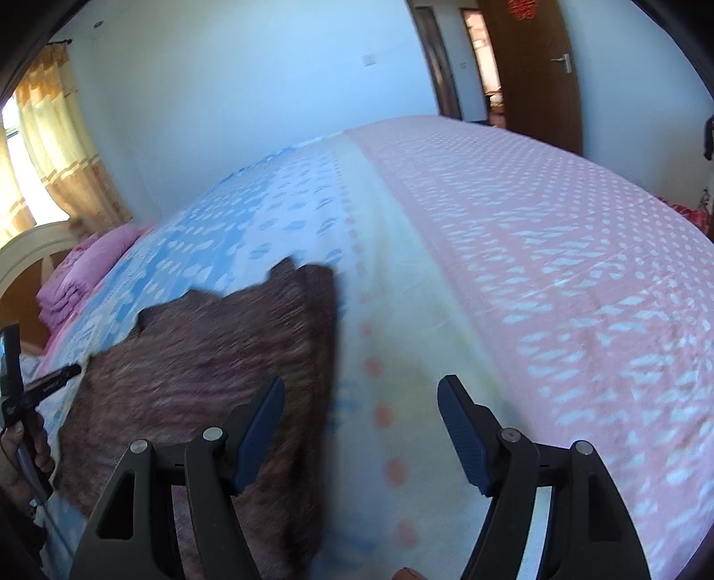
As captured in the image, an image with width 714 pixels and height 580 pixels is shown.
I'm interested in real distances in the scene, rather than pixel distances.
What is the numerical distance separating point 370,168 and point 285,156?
62.9cm

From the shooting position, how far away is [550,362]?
0.394 ft

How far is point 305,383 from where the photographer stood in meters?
0.150

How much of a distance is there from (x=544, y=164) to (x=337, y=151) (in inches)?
20.44

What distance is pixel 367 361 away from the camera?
161 mm

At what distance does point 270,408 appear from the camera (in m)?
0.092

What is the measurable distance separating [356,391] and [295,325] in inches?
2.49

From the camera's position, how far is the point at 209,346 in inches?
7.88

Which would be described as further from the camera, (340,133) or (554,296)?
(340,133)

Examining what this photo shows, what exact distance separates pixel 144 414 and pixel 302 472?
167mm

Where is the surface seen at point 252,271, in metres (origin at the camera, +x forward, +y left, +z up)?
(0.285, 0.119, 0.039)

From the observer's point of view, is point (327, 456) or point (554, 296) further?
point (554, 296)

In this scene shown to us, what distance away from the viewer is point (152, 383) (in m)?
0.193

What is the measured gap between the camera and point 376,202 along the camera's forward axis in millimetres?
322

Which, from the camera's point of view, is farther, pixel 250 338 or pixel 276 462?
pixel 250 338

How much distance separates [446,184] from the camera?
0.314m

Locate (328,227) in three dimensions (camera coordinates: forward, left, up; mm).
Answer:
(303, 36, 90)
